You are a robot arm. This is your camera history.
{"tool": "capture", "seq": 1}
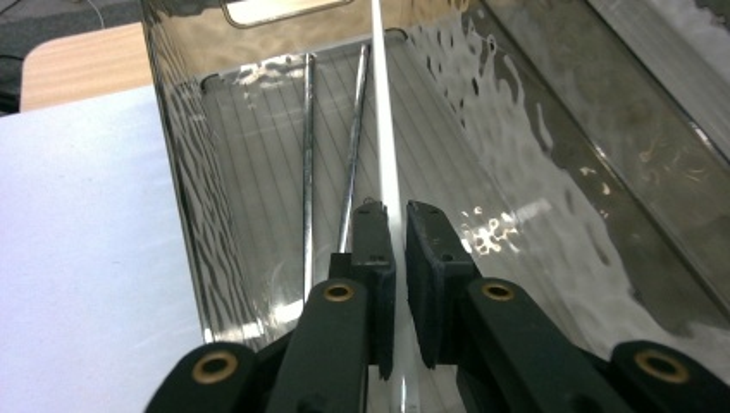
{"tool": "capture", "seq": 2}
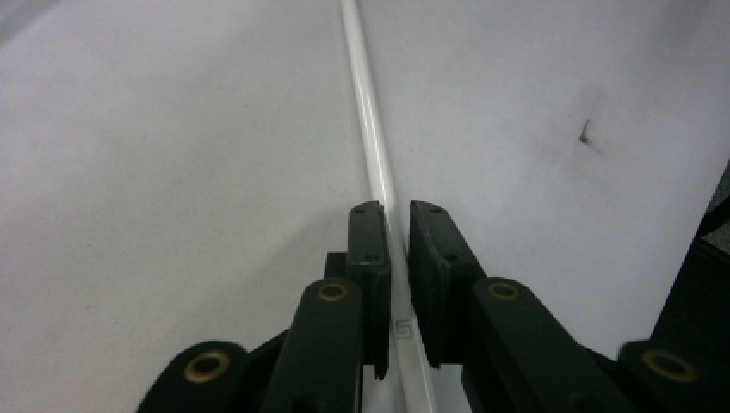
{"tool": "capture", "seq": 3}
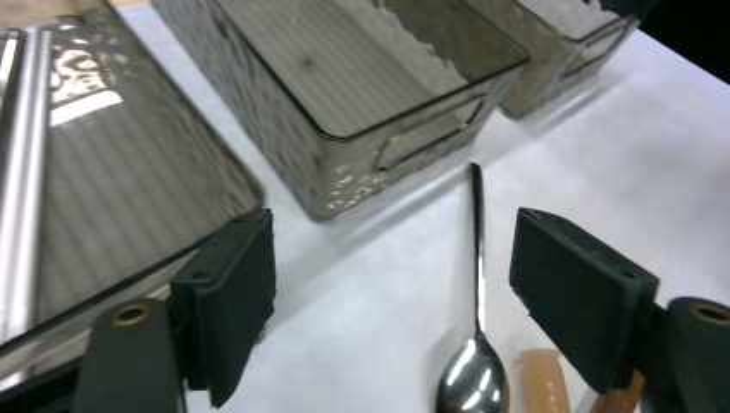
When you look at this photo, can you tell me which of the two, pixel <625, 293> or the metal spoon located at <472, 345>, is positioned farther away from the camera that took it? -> That would be the metal spoon located at <472, 345>.
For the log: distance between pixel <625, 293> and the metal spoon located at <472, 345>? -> About 145mm apart.
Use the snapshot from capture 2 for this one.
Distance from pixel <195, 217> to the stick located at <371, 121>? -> Best guess: 63mm.
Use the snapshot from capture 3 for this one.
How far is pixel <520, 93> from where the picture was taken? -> 297mm.
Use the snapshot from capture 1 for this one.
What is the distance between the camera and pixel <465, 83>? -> I'd say 215mm.
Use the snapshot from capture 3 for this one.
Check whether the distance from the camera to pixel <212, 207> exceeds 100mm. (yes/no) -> yes
